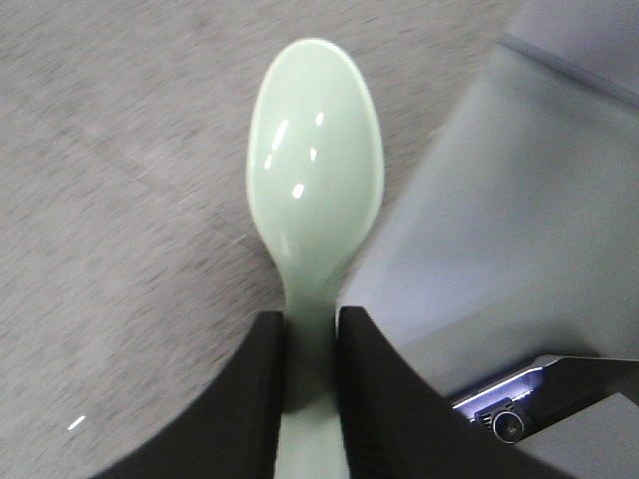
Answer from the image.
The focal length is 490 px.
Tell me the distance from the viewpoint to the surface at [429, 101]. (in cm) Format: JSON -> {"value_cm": 27.2}
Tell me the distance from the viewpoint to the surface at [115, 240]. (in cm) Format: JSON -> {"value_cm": 25.4}
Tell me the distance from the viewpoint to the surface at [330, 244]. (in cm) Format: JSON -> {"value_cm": 11.2}
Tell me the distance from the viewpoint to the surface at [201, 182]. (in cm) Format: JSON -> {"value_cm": 26.0}
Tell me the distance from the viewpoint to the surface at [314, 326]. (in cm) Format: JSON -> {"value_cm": 11.1}
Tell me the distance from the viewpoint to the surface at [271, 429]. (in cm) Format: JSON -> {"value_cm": 8.2}
